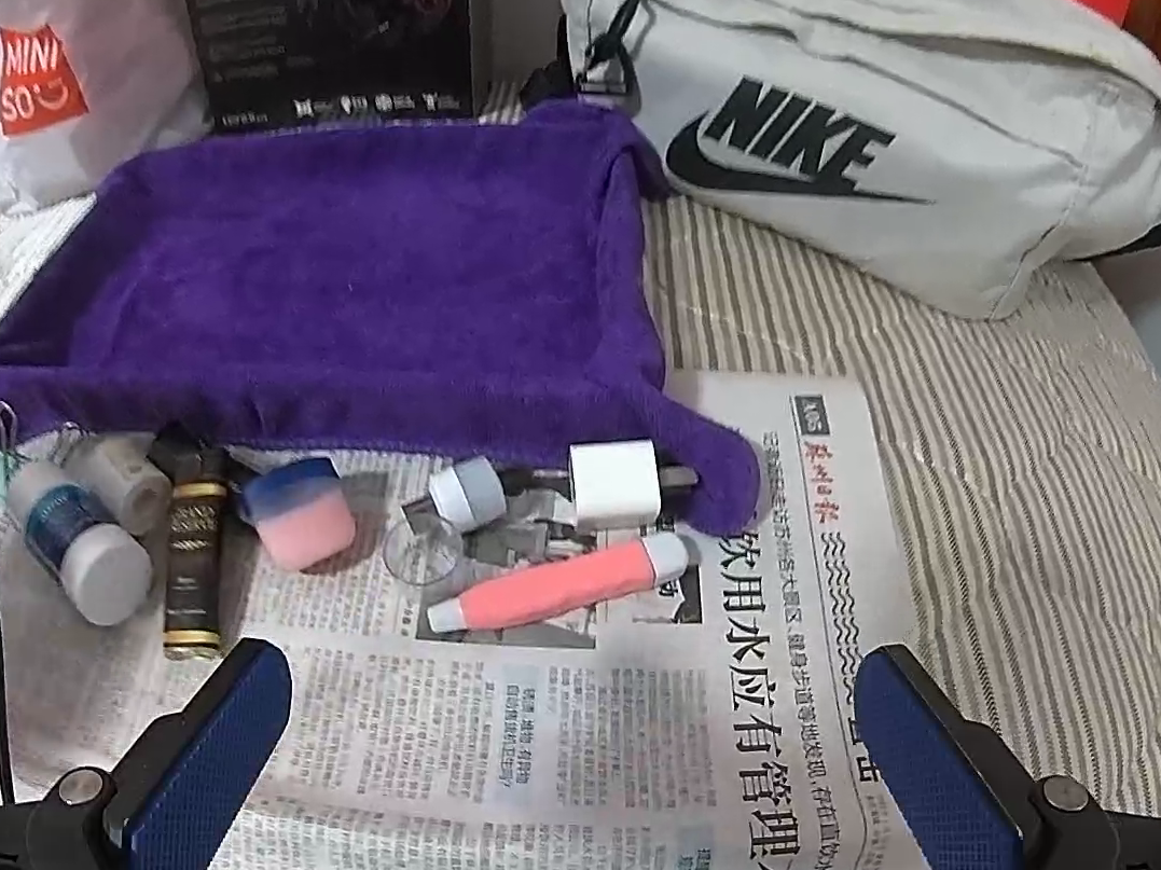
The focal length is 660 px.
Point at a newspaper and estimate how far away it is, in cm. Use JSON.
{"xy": [560, 801], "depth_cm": 17.4}
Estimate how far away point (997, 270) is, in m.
0.286
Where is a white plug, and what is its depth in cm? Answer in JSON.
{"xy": [614, 486], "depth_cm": 21.9}
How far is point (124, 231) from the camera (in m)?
0.326
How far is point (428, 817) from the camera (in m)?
0.169
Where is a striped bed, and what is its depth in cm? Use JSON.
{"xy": [1044, 478], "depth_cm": 25.9}
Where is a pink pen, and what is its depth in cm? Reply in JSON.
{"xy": [560, 585], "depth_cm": 21.3}
